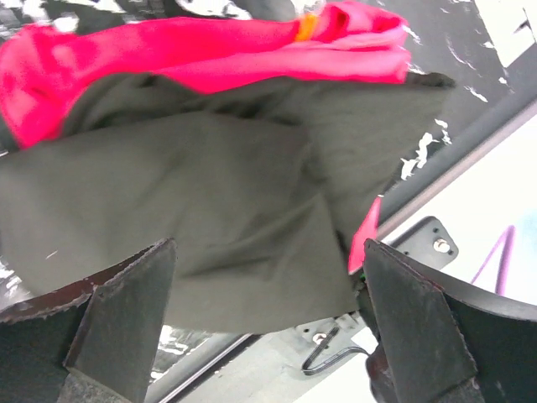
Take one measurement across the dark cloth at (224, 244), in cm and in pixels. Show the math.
Actual size ≈ 17.0 cm
Edges: (224, 331), (226, 91)
Size in the image = √((226 − 224)² + (331 − 91)²) = 240 px
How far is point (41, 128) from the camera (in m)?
0.239
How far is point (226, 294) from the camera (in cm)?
22.9
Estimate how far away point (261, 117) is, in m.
0.199
